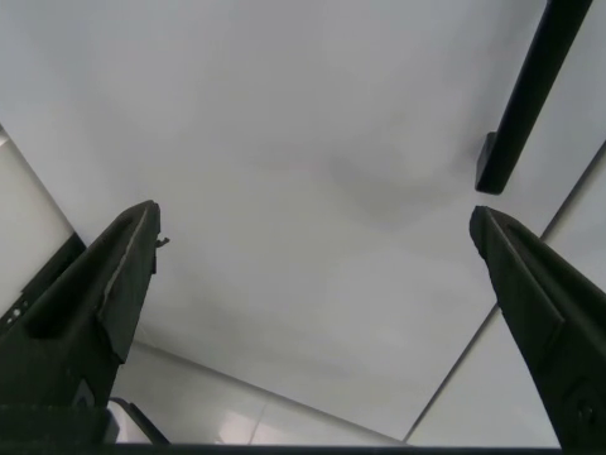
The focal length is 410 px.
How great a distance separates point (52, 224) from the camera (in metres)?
0.423

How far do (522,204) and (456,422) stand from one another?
11.57 inches

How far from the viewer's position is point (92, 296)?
84 millimetres

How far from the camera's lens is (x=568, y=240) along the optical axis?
207 mm

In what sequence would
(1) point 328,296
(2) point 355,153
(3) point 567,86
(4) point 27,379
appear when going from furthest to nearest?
1. (1) point 328,296
2. (2) point 355,153
3. (3) point 567,86
4. (4) point 27,379

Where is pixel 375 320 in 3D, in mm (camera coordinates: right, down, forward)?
(57, 73, 328)

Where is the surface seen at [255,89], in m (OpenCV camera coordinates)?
(-0.025, -0.071, 0.211)

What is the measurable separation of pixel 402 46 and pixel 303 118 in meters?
0.062

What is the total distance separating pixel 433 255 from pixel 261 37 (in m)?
0.155

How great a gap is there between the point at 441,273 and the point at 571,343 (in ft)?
0.590

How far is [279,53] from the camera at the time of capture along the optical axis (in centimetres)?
19.1

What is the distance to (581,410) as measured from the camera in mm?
80

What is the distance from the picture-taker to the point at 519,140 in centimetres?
15.5

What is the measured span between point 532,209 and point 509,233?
107 millimetres

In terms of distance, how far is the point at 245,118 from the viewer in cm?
22.8

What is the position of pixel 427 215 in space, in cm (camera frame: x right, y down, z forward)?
(6.8, -0.7, 22.9)

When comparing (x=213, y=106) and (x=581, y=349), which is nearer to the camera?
(x=581, y=349)

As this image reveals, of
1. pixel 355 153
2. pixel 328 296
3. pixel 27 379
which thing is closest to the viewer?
pixel 27 379

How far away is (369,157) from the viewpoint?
215 millimetres

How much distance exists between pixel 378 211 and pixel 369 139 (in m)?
0.049

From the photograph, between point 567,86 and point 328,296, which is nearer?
point 567,86

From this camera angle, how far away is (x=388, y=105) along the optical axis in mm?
189

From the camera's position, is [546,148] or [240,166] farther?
[240,166]
